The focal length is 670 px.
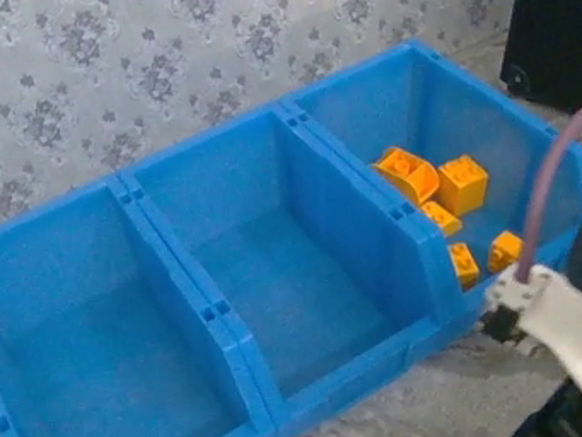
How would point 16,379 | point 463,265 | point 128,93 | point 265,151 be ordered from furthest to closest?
point 128,93 → point 265,151 → point 463,265 → point 16,379

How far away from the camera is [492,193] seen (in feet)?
2.036

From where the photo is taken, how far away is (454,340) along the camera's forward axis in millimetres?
509

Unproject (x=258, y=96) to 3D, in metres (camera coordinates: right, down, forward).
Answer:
(-0.035, -0.129, 0.731)

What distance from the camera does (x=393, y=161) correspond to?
2.067ft

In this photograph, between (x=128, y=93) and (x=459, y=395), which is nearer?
(x=459, y=395)

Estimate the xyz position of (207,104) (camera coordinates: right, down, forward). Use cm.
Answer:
(-8.7, -11.6, 70.3)

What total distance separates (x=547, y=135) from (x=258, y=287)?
264mm

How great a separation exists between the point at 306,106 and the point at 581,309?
327 millimetres

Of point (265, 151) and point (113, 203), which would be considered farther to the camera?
point (265, 151)

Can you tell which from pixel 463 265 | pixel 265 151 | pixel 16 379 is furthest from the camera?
pixel 265 151

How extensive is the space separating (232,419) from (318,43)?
0.421m

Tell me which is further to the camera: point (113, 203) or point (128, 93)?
point (128, 93)

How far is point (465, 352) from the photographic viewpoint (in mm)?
528

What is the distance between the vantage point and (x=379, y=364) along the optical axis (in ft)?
1.537

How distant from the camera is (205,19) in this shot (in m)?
0.646

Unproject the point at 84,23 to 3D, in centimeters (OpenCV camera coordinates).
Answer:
(-17.8, -16.8, 58.5)

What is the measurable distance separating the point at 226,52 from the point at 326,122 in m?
0.136

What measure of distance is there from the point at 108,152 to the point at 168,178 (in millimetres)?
141

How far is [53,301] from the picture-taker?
22.00 inches

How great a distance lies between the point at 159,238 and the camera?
1.591ft

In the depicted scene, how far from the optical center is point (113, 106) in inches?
25.41

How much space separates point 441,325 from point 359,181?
121 millimetres
